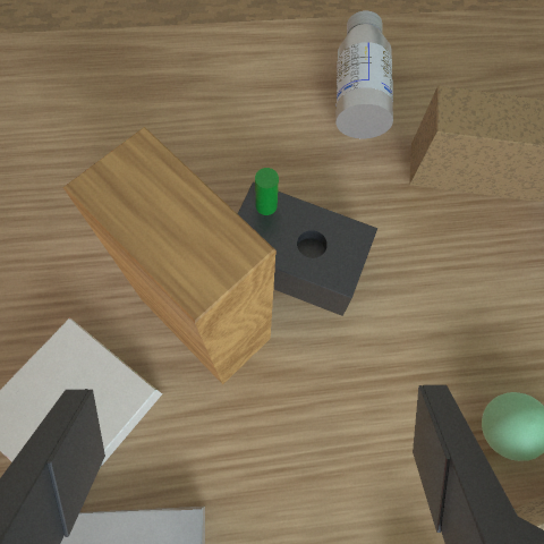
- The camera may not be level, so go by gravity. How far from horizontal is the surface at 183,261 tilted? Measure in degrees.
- Around 0°.
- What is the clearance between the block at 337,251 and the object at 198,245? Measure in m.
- Around 0.012 metres.
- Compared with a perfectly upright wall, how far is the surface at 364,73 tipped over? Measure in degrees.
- Around 80°.
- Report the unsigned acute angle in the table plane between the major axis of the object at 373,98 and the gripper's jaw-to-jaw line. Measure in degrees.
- Around 87°.
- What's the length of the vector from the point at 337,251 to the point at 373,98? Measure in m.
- Around 0.129 metres.
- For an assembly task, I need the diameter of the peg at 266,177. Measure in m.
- Around 0.015 metres.
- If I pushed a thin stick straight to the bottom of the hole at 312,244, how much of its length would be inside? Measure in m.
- Around 0.013 metres.
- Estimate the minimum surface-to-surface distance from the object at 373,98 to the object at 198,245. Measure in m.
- Around 0.156 metres.
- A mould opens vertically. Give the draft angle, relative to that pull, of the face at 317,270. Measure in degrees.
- Around 90°.
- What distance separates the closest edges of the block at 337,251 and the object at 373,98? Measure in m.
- Around 0.087 metres.
